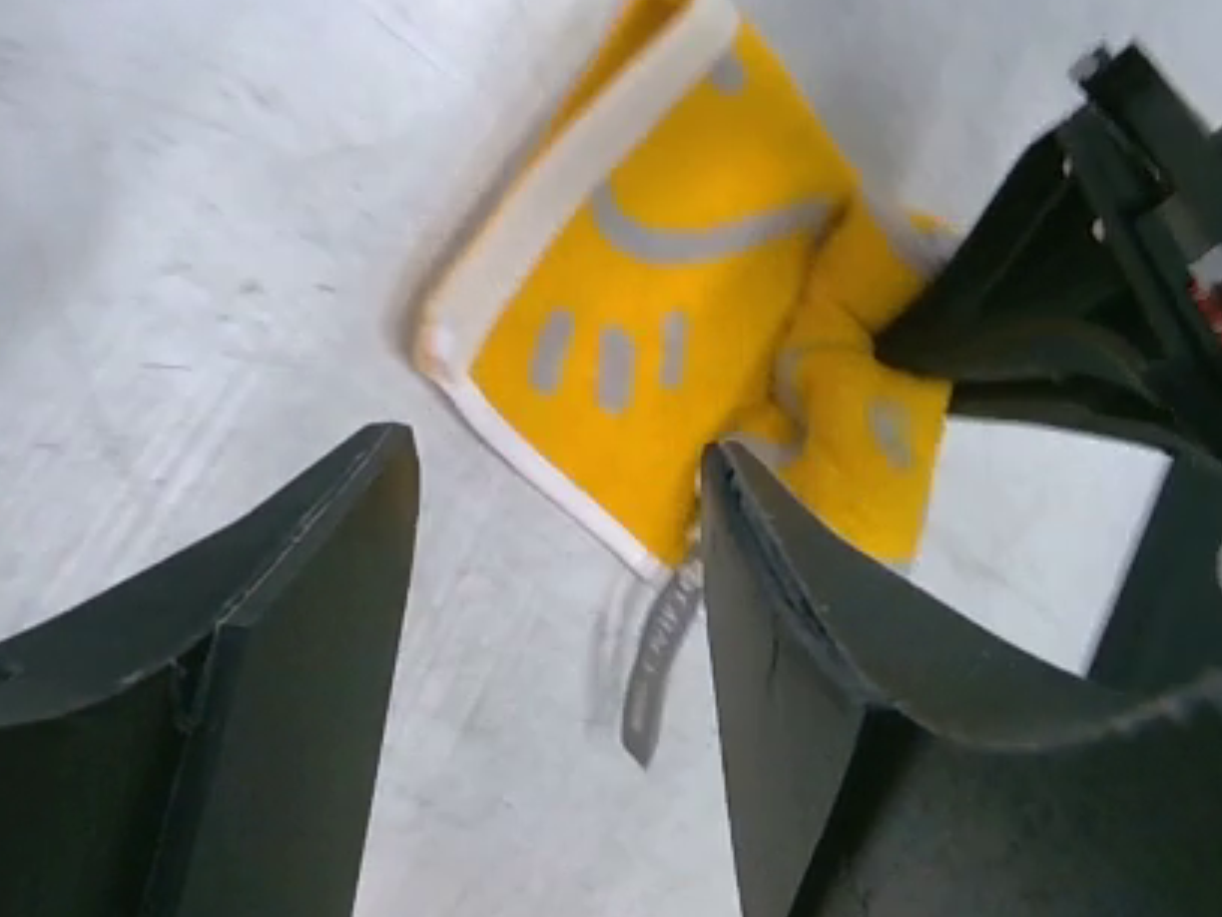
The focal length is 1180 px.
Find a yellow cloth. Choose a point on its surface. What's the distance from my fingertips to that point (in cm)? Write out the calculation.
Where the fingertips would meet: at (553, 461), depth: about 14.9 cm
Yellow cloth: at (681, 280), depth: about 30.3 cm
Ahead = object depth - fingertip depth = 30.3 - 14.9 = 15.4 cm
Right of the fingertips: about 2.8 cm
Down from the fingertips: about -2.9 cm
Straight-line distance = sqrt(ahead^2 + right^2 + down^2) = sqrt(15.4^2 + 2.8^2 + (-2.9)^2) = 15.9 cm
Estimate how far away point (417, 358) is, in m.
0.268
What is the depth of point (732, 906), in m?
0.356
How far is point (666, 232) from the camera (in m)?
0.299
